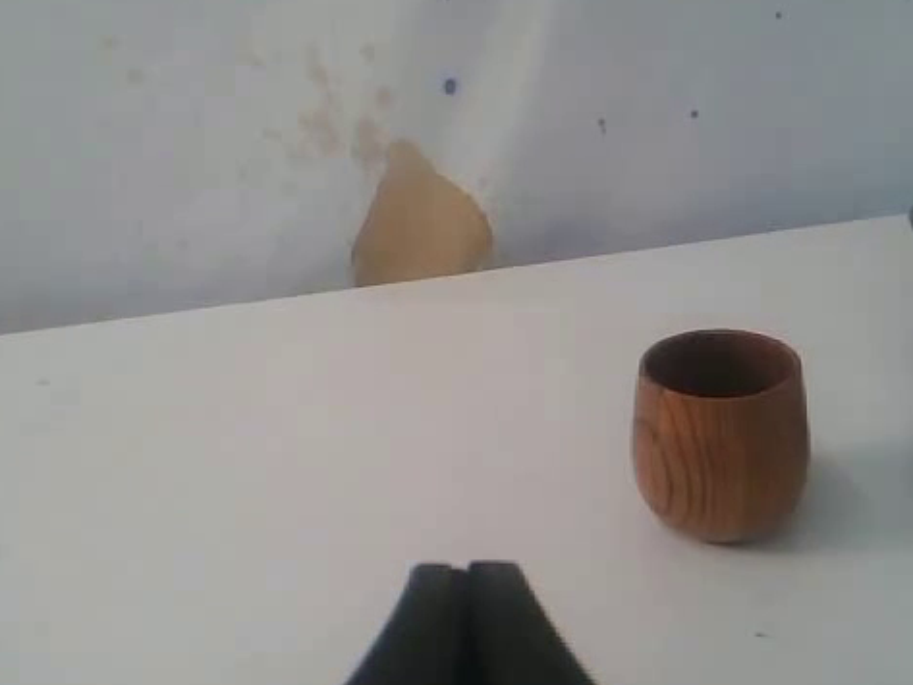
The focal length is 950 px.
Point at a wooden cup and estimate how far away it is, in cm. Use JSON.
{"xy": [719, 425], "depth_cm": 38.1}
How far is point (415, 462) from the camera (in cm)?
51.5
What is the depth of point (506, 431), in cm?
53.2
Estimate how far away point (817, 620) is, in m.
0.378
